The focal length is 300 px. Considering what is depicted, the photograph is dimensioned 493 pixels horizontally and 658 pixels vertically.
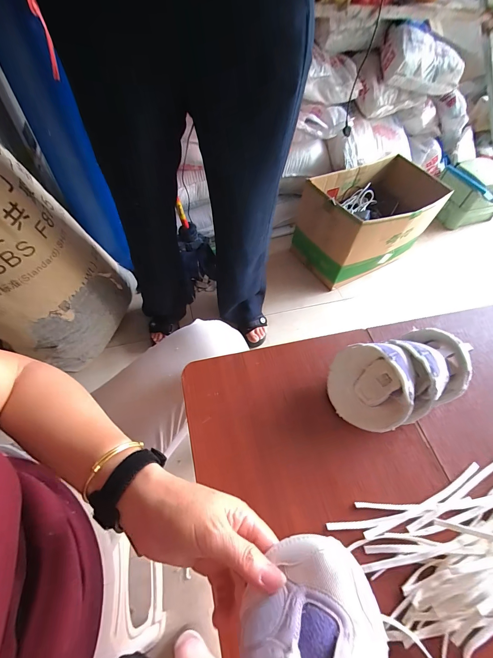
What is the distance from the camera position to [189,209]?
122.2cm

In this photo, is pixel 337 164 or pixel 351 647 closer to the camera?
pixel 351 647

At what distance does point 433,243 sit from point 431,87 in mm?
626

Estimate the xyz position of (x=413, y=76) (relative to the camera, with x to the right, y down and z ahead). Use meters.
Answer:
(0.623, -0.944, 1.117)

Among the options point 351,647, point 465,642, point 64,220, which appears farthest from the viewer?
point 64,220

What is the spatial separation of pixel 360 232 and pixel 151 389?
0.84m

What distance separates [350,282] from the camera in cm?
126.0

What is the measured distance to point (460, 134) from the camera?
1.39m

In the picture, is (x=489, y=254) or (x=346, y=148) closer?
(x=346, y=148)

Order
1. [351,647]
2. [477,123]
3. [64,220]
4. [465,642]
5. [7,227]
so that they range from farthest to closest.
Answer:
[477,123], [64,220], [7,227], [465,642], [351,647]

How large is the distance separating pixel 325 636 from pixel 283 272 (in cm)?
118.8

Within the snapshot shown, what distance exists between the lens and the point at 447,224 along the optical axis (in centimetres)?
146.5

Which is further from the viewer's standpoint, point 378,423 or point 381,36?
point 381,36

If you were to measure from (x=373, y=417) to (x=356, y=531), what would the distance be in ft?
0.41

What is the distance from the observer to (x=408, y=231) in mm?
1088

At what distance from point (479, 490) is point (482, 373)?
0.17 meters

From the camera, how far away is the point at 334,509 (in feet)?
1.10

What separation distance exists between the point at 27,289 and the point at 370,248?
1032 mm

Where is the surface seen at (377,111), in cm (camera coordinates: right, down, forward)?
(51.7, -86.0, 118.2)

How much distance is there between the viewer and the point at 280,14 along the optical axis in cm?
31.5

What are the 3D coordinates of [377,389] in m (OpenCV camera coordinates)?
(0.169, 0.078, 0.385)

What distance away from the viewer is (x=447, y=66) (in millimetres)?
1137

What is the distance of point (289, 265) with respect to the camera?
1295mm
